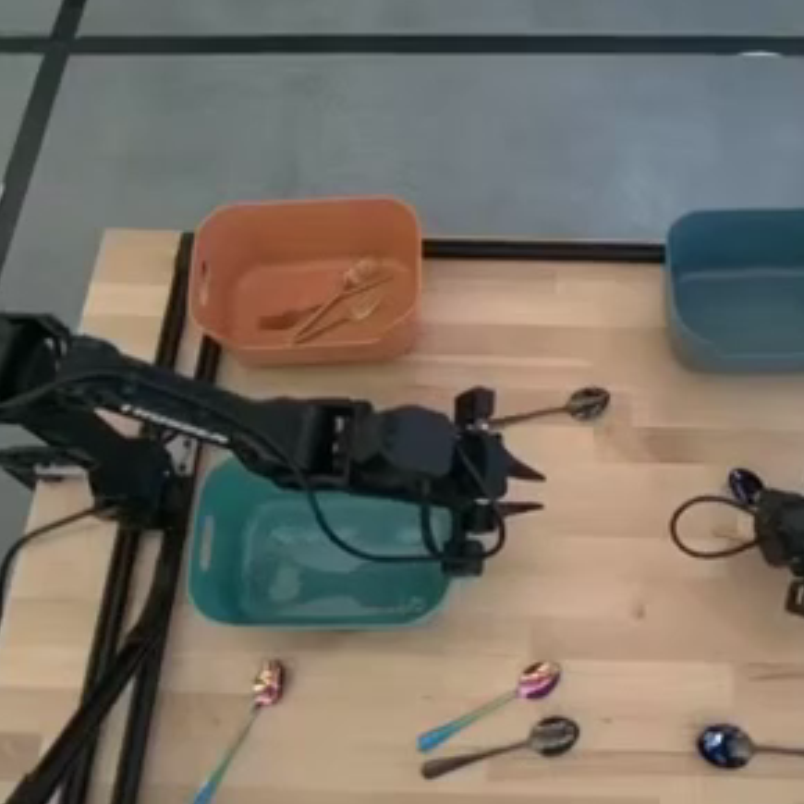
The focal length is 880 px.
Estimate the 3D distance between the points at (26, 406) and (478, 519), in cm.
39.0
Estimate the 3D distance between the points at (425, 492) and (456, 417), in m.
0.10
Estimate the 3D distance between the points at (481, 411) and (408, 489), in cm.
10.4
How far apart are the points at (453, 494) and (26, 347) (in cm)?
36.9
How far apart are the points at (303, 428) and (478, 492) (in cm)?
16.1
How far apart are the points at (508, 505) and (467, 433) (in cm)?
11.1
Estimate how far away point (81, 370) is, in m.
0.67
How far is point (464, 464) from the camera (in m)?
0.80
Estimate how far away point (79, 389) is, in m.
0.67
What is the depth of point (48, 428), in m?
0.77
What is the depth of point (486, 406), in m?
0.85
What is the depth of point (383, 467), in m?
0.74
